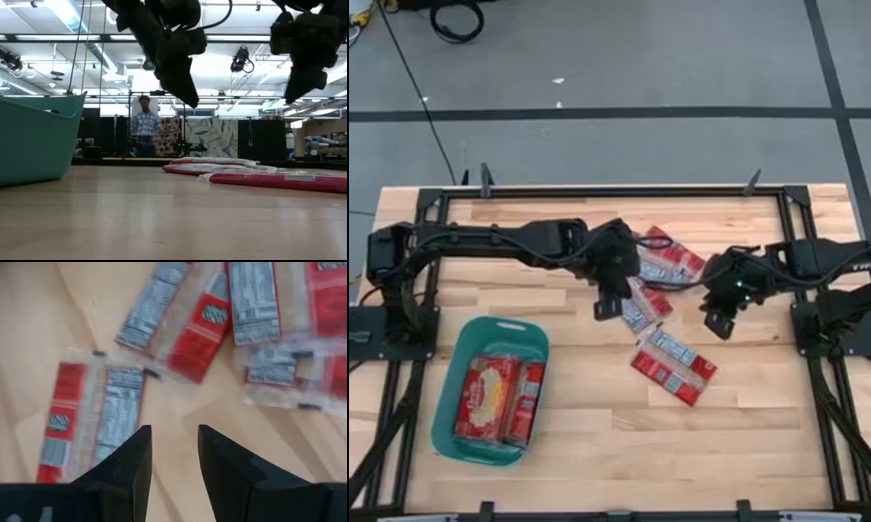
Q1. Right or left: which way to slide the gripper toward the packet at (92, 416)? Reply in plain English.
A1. The packet at (92, 416) is positioned to the gripper's left.

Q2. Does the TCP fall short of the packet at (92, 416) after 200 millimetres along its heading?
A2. no

